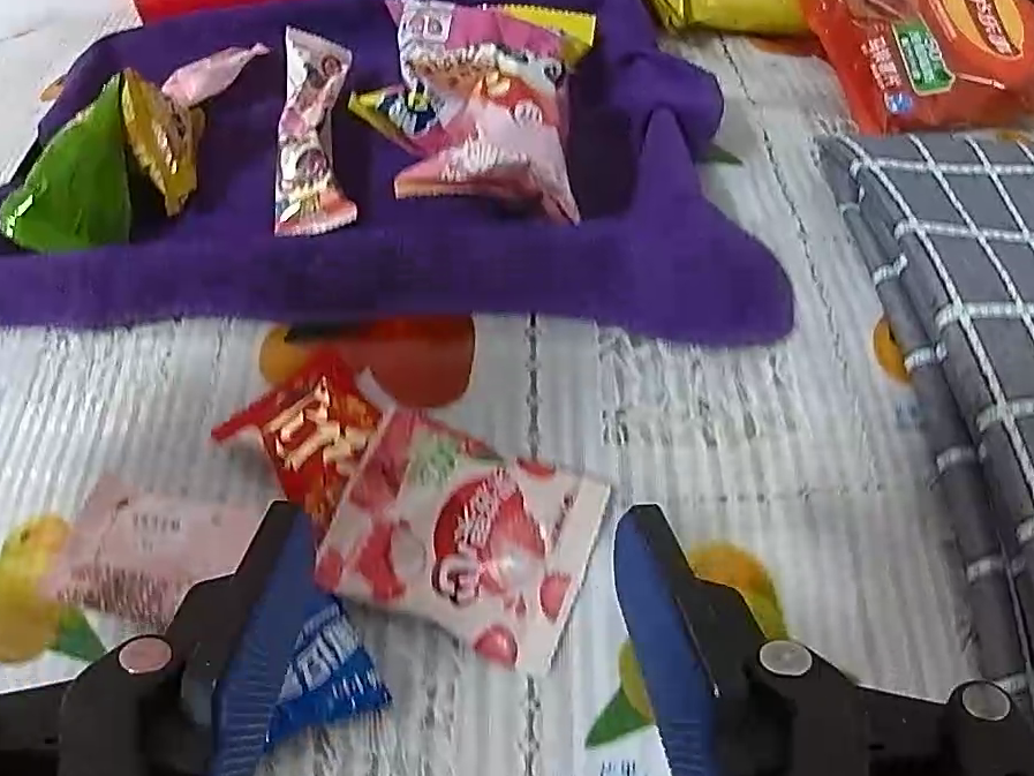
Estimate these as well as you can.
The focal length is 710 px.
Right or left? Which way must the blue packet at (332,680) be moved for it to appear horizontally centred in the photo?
Right.
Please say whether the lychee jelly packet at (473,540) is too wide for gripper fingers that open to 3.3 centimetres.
Yes.
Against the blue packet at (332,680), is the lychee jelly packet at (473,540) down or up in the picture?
Up.
